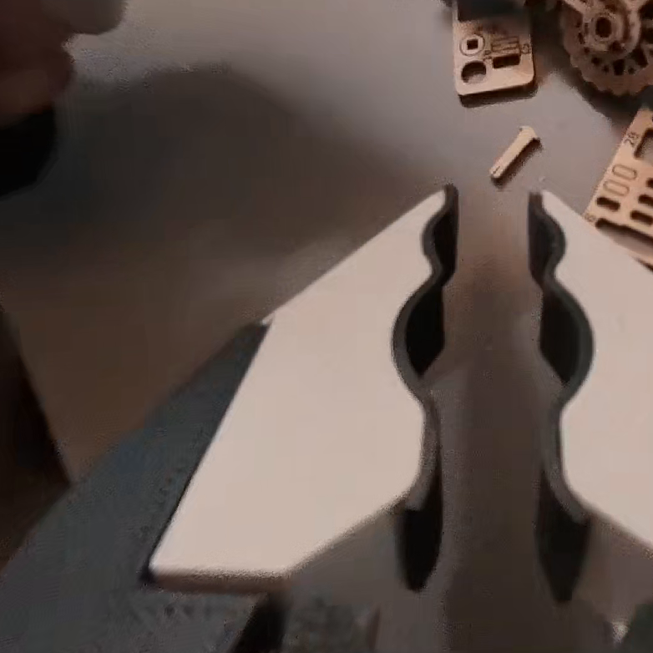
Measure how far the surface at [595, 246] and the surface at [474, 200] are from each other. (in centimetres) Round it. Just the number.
7
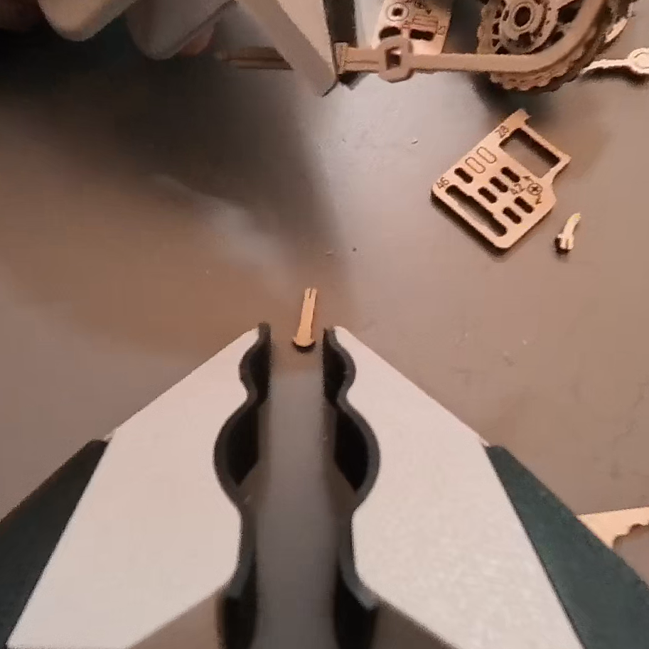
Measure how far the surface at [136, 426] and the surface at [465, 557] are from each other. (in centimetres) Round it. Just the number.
6
